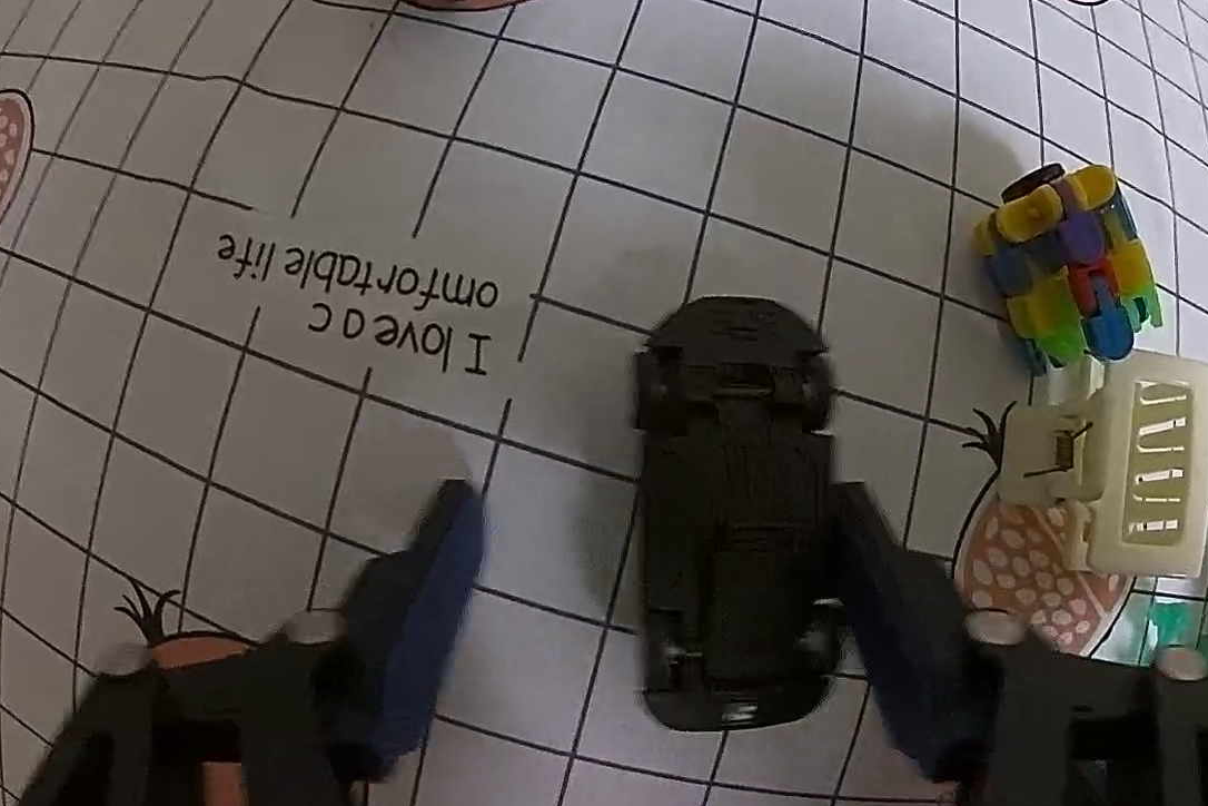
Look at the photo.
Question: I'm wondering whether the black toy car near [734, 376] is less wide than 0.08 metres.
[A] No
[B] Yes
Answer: B

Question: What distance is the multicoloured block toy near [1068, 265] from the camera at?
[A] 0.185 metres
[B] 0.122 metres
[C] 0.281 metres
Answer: B

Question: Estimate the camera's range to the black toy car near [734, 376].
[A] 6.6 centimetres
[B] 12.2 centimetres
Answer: B

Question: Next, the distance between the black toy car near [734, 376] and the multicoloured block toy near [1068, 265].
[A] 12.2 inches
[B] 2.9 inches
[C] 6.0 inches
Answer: B

